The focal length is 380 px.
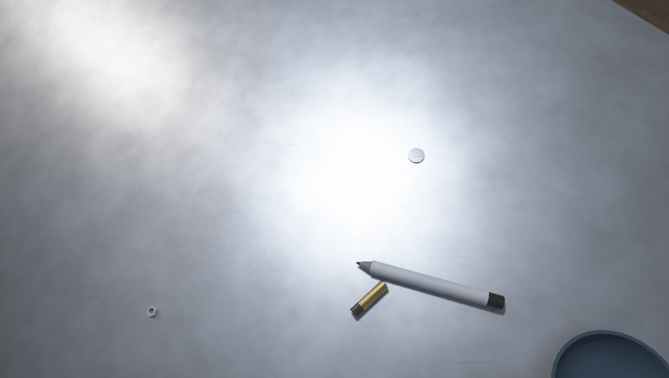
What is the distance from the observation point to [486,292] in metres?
0.37

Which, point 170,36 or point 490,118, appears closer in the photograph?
point 490,118

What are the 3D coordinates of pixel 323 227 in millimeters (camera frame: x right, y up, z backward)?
(-12, -44, -433)

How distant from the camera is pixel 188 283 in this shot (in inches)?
17.15

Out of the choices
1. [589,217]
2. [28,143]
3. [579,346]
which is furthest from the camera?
[28,143]

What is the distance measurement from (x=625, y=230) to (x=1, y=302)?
2.336ft

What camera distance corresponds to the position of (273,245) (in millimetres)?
435

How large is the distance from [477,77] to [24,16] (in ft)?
2.51

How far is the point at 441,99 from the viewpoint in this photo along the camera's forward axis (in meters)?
0.47

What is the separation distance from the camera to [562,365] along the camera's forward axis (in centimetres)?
33.6

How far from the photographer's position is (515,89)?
455mm

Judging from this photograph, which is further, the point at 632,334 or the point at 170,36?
the point at 170,36

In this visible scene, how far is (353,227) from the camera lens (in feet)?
1.40

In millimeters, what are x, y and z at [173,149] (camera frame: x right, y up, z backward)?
(-216, 53, -508)

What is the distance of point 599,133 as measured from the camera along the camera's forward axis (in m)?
0.42

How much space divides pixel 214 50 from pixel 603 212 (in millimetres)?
535

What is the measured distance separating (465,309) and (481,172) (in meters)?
0.15
